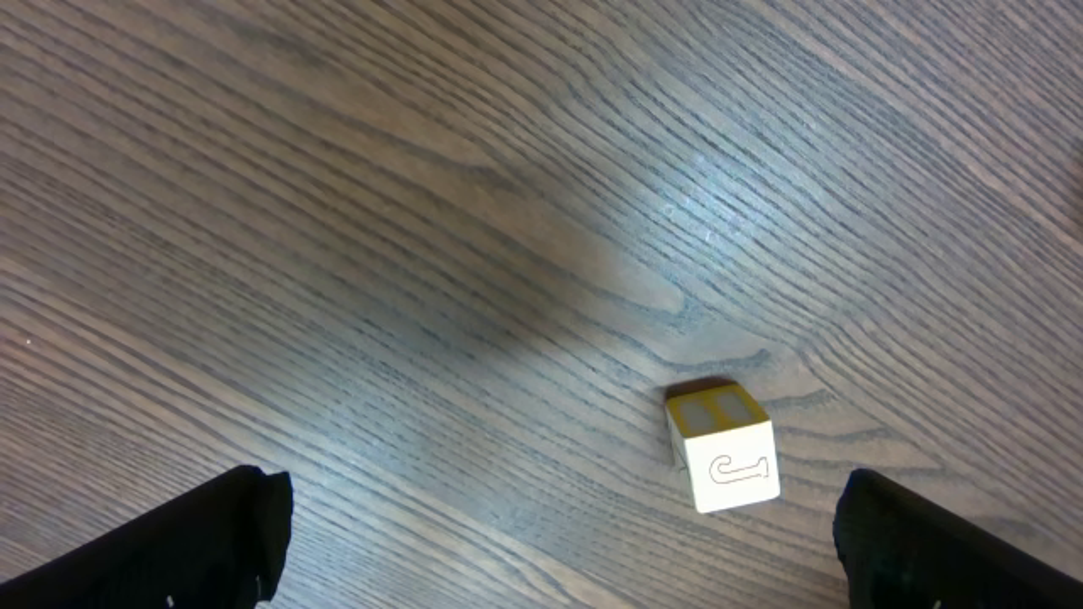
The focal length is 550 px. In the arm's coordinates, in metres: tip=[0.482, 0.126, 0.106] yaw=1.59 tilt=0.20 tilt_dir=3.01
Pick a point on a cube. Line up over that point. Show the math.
Cube: at (720, 423)
Spot straight below the gripper: (532, 321)
Gap right in the image ≈ 0.063 m
Gap up in the image ≈ -0.028 m
Image right, in the arm's axes = (cos(yaw), sin(yaw)) = (cos(1.59), sin(1.59)) = (-0.019, 1.000)
Image up, in the arm's axes = (-sin(yaw), cos(yaw)) = (-1.000, -0.019)
Move = gap right × image right + gap up × image up = 0.063 × (-0.019, 1.000) + (-0.028) × (-1.000, -0.019) = (0.027, 0.064) m
Target = tip + move = (0.482, 0.126) + (0.027, 0.064) = (0.509, 0.190) m
Distance to move = √(0.027² + 0.064²) = 0.069 m
Lined up before moving (within 0.02 m)? 0.069 ≥ 0.02, so no
